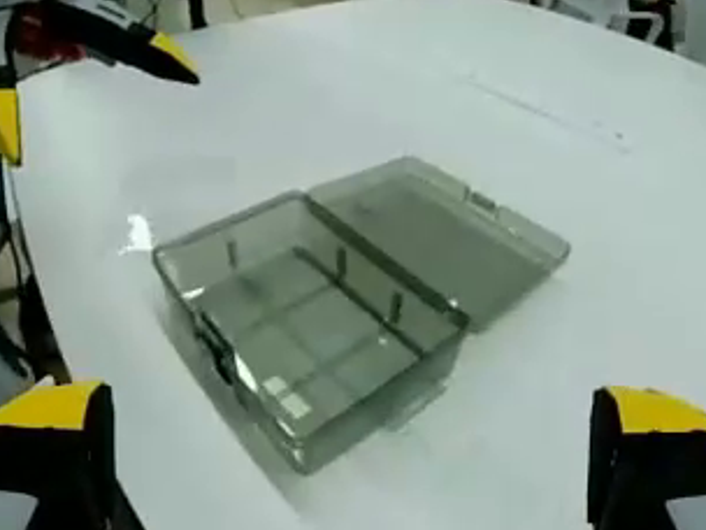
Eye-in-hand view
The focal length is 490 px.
The box seen at <305, 328> is at a depth of 12.2 in.
Relative to the camera, the spot at pixel <163, 305> is deeper than the spot at pixel <191, 412> by 2.4 in.
The spot at pixel <609, 349> appears at a camera distance of 11.6 in.
The camera sees the spot at pixel <690, 166> at a depth of 18.8 in.
The box seen at <305, 328> lies at a distance from the spot at pixel <674, 26> of about 95.4 in.
